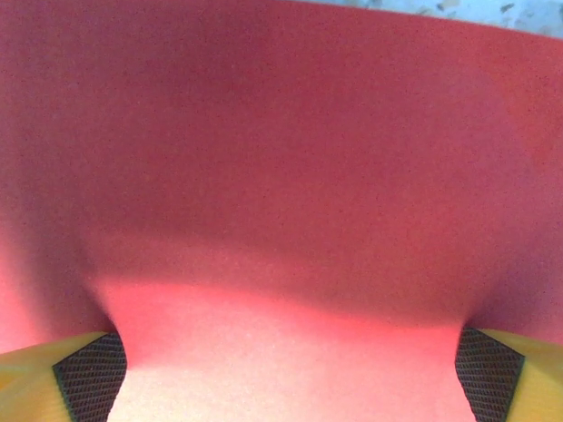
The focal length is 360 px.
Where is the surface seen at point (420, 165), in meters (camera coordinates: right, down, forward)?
(0.029, -0.009, 0.073)

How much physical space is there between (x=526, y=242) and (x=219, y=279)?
0.233 ft

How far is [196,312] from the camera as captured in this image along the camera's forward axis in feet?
0.286

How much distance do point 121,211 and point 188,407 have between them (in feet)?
0.199

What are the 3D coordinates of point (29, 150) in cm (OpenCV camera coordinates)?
(-5.1, -1.2, 7.2)

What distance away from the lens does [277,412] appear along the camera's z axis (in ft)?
0.328

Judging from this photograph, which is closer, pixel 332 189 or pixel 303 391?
pixel 332 189

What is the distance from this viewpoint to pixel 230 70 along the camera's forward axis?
0.067m

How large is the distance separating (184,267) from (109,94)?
0.130ft

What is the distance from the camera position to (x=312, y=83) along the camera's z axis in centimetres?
6.7

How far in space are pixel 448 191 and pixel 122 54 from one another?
0.230 ft

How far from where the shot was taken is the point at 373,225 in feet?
0.257

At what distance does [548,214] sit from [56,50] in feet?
0.346

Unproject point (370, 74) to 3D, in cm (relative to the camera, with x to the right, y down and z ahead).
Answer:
(1.7, -2.6, 6.7)

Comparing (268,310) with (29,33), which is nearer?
(29,33)

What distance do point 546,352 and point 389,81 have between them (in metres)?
0.065

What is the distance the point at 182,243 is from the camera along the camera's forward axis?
0.264 ft

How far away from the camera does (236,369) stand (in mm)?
94

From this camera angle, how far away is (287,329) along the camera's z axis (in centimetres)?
8.9

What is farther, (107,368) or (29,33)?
(107,368)

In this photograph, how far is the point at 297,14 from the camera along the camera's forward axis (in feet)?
0.207
